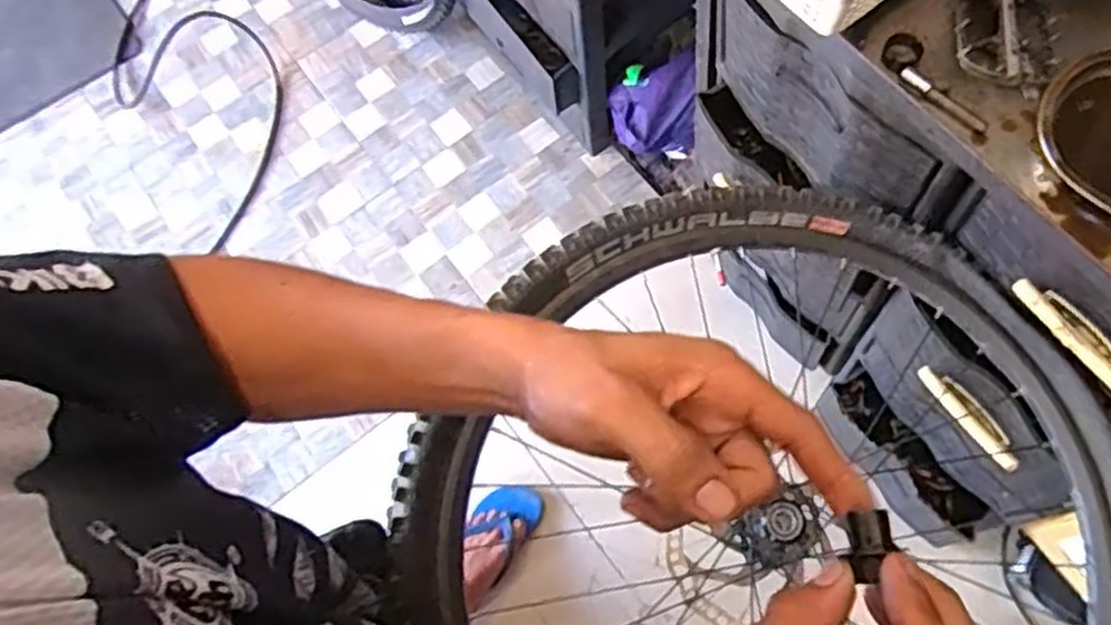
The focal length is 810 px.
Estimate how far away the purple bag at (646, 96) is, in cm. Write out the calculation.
Edge pixels: (681, 50), (681, 158)
Real size ≈ 19.1 cm
Apparent size = 158 − 50 = 108 px
Depth = focal length × real size / apparent size = 810 × 19.1 / 108 = 143.3 cm
